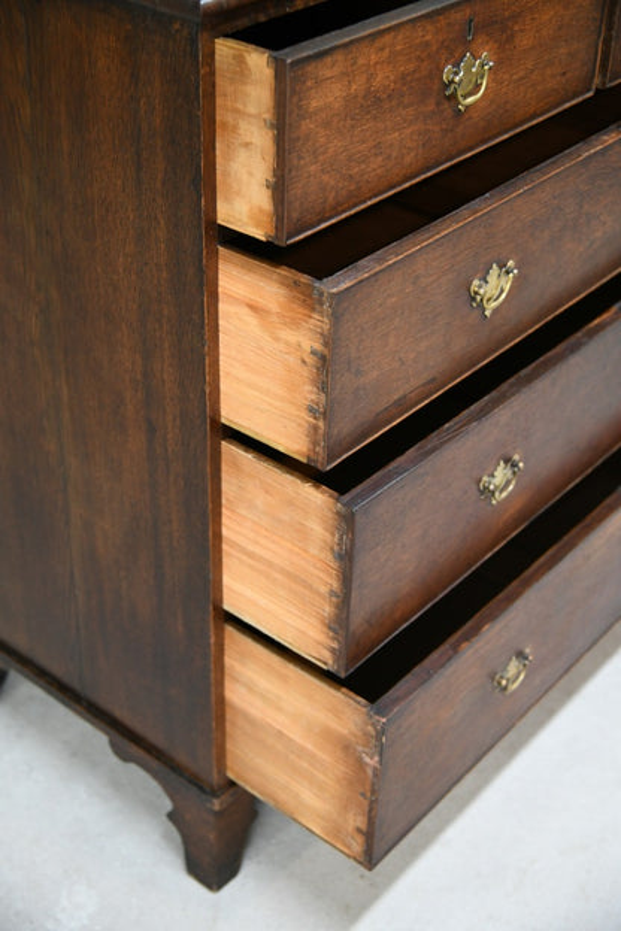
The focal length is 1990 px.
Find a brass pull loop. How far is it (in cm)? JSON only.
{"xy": [467, 79], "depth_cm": 206.7}
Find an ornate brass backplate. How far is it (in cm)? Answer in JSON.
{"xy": [493, 287], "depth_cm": 218.5}
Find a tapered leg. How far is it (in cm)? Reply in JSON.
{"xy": [200, 818], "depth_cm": 242.8}
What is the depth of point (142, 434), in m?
2.17
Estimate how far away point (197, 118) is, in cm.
190.7
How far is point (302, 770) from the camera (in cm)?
229.2
